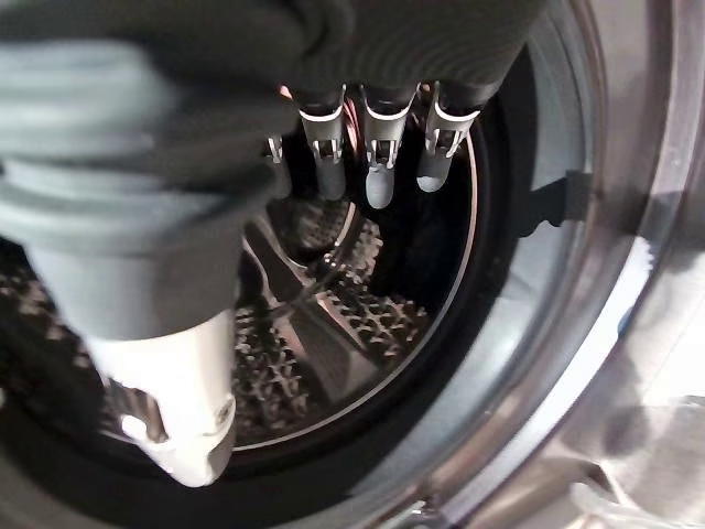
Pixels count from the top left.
[request] Would you say the spot at (143, 413) lies more than 4 centimeters from where the camera is? (yes/no)
[reply] yes
[request] Depth of the spot at (85, 303) from the viewer in centimetres? Round it. Use a full sentence.
[reply] The camera is separated from the spot at (85, 303) by 6 centimeters.
[request] Depth estimate for the spot at (153, 453), please. In centimetres, please. Round it. Use a full sentence.
[reply] The image puts the spot at (153, 453) at a depth of 9 centimeters.
